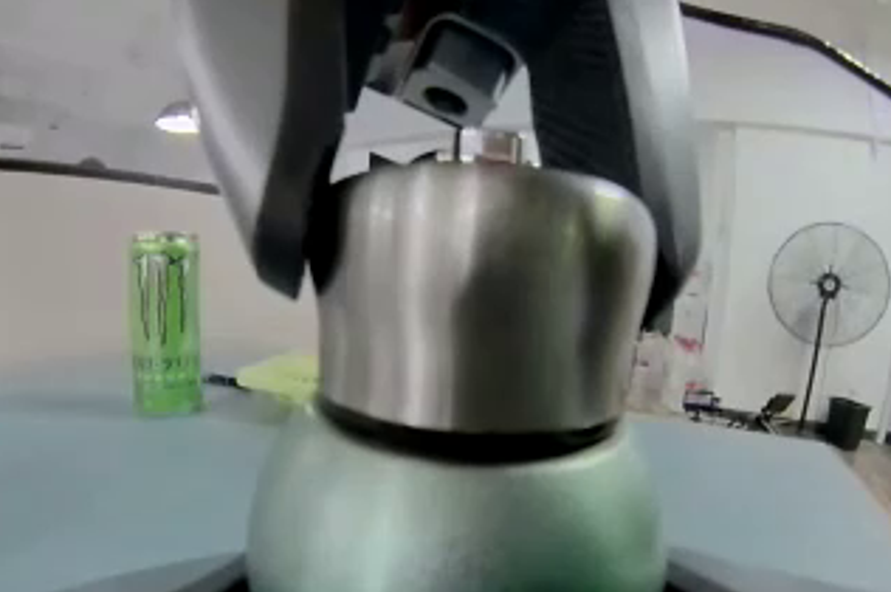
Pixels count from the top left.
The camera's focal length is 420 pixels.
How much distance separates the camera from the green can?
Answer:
298 mm.
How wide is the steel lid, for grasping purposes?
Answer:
58 mm.
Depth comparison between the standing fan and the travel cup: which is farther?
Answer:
The standing fan.
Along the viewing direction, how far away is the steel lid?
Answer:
62 mm.
